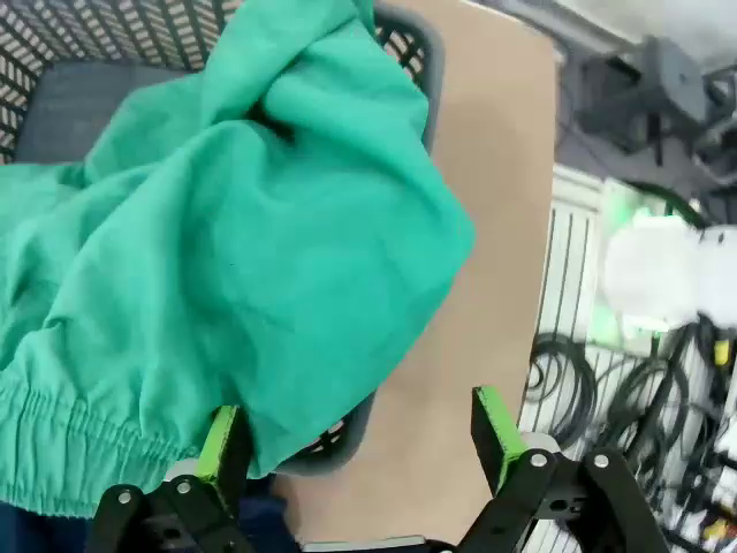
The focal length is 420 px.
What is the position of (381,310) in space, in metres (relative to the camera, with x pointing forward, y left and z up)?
(0.144, -0.005, -0.010)

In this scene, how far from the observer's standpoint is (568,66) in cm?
131.1

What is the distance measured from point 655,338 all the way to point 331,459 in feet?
1.896

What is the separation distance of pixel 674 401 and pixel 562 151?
1.029 m

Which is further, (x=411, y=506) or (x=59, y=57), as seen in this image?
(x=411, y=506)

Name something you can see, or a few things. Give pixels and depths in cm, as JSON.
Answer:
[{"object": "green garment", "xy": [230, 264], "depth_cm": 14.0}]

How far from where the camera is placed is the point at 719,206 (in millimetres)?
1450

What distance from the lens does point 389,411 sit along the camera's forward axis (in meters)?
0.312

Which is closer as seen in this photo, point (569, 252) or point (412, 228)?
point (412, 228)

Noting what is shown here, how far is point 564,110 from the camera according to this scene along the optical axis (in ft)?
4.304

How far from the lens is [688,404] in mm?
561

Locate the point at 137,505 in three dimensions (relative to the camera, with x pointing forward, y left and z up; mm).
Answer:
(80, 56, -55)

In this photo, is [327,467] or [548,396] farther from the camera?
[548,396]

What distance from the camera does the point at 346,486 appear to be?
31.0 centimetres

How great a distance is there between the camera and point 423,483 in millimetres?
323

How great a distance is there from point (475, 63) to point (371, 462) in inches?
13.36

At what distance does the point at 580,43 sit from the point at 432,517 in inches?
66.09

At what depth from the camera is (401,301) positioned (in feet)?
0.476
